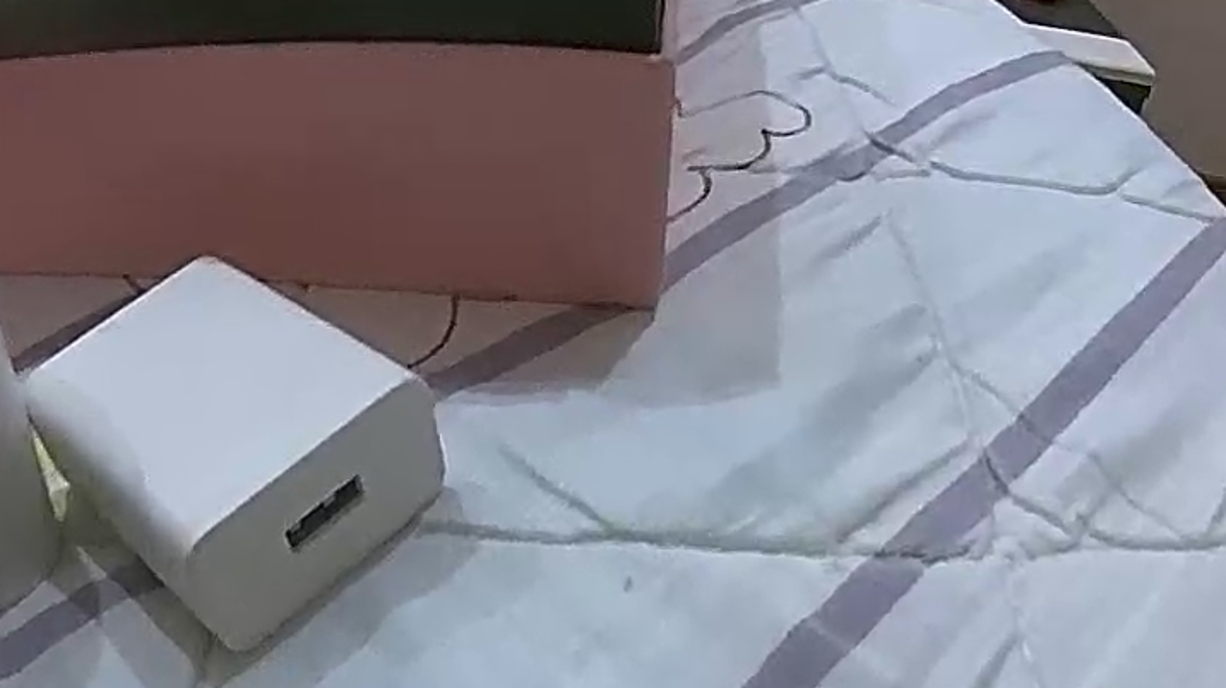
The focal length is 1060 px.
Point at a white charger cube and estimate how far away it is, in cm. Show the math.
Pixel: (235, 444)
Edges: (120, 534), (351, 335)
Apparent size = √((351 − 120)² + (534 − 335)²) = 305 px
Physical size ≈ 3.9 cm
Distance from the camera = focal length × physical size / apparent size = 1060 × 3.9 / 305 = 13.6 cm
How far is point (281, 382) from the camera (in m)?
0.132
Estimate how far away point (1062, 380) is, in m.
0.150
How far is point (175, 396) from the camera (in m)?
0.132
